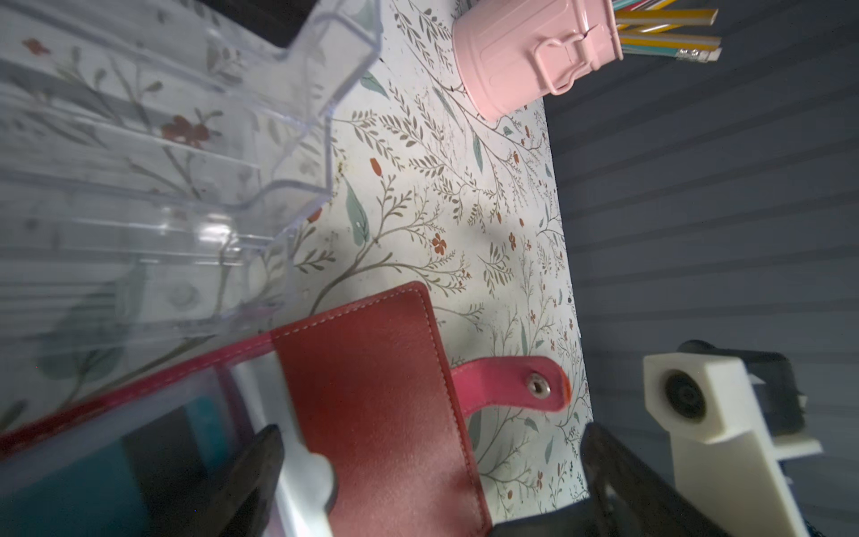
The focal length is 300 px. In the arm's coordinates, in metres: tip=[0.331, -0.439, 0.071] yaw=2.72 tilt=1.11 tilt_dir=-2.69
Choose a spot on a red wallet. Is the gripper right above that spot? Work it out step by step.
Red wallet: at (383, 403)
Spot straight below the gripper: (369, 432)
Offset right in the picture: about 0.005 m
Offset up in the picture: about 0.009 m
Picture right, in the arm's axes = (cos(yaw), sin(yaw)) = (cos(2.72), sin(2.72)) = (-0.912, 0.409)
Picture up, in the arm's axes = (-sin(yaw), cos(yaw)) = (-0.409, -0.912)
Move = offset right * picture right + offset up * picture up = 0.005 * (-0.912, 0.409) + 0.009 * (-0.409, -0.912) = (-0.008, -0.006) m
Goal = tip + move = (0.331, -0.439) + (-0.008, -0.006) = (0.323, -0.445) m
Length of the move = sqrt((-0.008)^2 + (-0.006)^2) = 0.010 m
Lined up (within 0.02 m)? 0.010 < 0.02, so yes
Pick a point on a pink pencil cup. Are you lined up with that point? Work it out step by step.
Pink pencil cup: at (526, 45)
Spot straight below the gripper: (369, 432)
Offset right in the picture: about 0.104 m
Offset up in the picture: about 0.243 m
Picture right, in the arm's axes = (cos(yaw), sin(yaw)) = (cos(2.72), sin(2.72)) = (-0.912, 0.409)
Picture up, in the arm's axes = (-sin(yaw), cos(yaw)) = (-0.409, -0.912)
Move = offset right * picture right + offset up * picture up = 0.104 * (-0.912, 0.409) + 0.243 * (-0.409, -0.912) = (-0.194, -0.179) m
Goal = tip + move = (0.331, -0.439) + (-0.194, -0.179) = (0.137, -0.618) m
Length of the move = sqrt((-0.194)^2 + (-0.179)^2) = 0.264 m
Lined up (within 0.02 m)? 0.264 >= 0.02, so no
